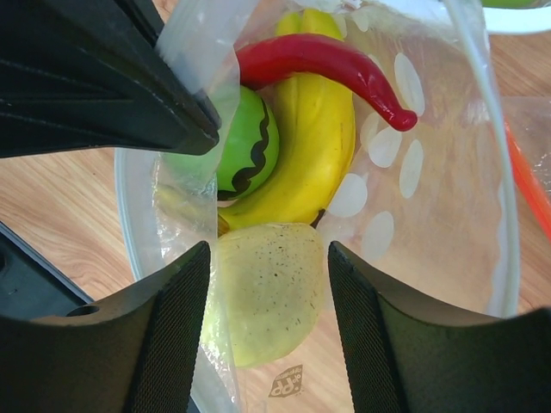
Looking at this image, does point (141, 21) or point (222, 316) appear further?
point (222, 316)

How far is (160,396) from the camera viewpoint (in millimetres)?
85

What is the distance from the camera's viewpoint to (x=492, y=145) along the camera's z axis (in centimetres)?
26.1

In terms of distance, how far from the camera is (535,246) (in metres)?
0.27

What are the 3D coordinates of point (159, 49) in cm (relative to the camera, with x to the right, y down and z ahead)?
(-2.4, -3.4, 7.2)

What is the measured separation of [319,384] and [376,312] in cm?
25.3

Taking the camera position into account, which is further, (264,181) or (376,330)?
(264,181)

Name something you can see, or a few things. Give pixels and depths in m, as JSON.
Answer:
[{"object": "banana", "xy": [318, 146], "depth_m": 0.194}, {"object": "yellowish fruit", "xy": [268, 301], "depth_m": 0.161}]

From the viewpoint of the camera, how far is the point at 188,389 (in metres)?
0.11

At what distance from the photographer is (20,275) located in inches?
12.66

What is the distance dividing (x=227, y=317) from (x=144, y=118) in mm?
109

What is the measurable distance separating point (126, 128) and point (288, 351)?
133 millimetres

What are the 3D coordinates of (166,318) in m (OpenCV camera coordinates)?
(-0.028, 0.031, 0.090)

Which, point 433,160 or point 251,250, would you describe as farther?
point 433,160

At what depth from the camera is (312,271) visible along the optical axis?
0.582 feet

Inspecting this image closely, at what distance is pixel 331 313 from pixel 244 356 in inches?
5.83

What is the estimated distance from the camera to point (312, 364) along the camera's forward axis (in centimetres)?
29.7

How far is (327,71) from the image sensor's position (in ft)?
0.52
